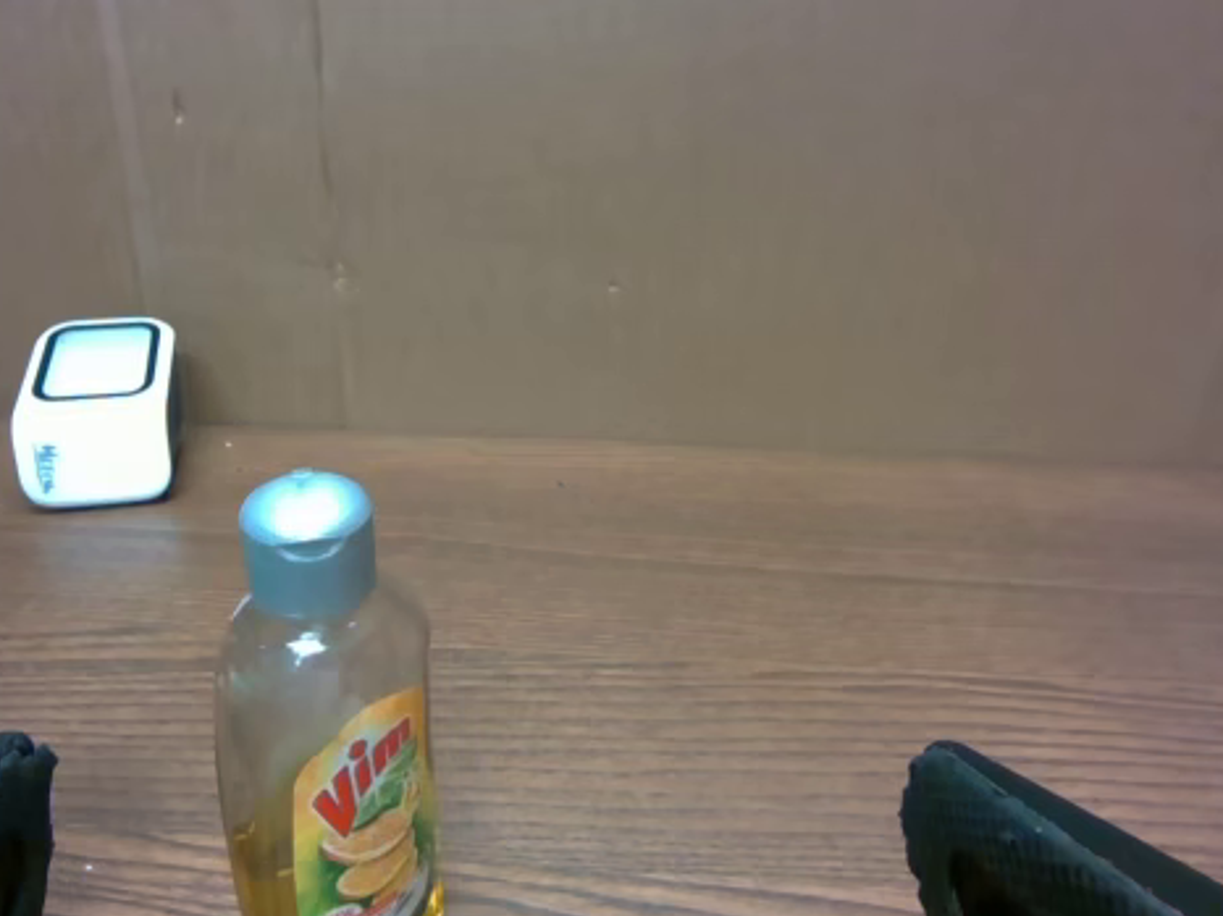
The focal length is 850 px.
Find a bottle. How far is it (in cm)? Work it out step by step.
Pixel: (324, 736)
Opposite edges: (216, 715), (425, 704)
Apparent size = √((425 − 216)² + (715 − 704)²) = 209 px
Actual size ≈ 5.3 cm
Distance from the camera = focal length × actual size ÷ apparent size = 850 × 5.3 ÷ 209 = 21.6 cm
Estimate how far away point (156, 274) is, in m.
0.61
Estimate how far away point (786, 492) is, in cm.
56.2
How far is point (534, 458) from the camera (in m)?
0.60
